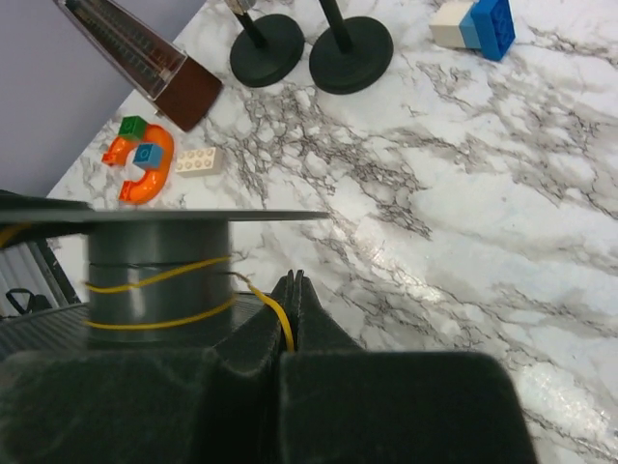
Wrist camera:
To hide the orange toy, which half of the photo should you cover, the right or left?
Left.
Flicking between left and right images of a stereo camera here, which would appear to jump more: the orange toy or the spool?
The spool.
Is it true that the orange toy is closer to the camera than the spool?
No.
